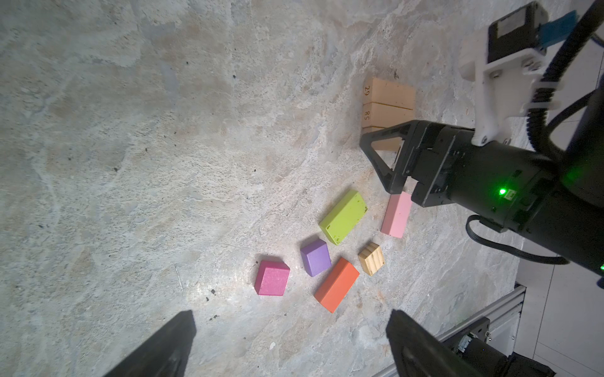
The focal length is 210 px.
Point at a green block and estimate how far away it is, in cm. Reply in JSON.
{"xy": [347, 214], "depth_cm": 25.1}
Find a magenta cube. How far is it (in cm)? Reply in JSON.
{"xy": [273, 271], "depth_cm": 22.0}
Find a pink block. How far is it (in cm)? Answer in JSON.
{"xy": [399, 203], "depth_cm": 29.2}
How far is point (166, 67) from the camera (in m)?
0.166
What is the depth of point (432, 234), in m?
0.361
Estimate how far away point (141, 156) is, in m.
0.168
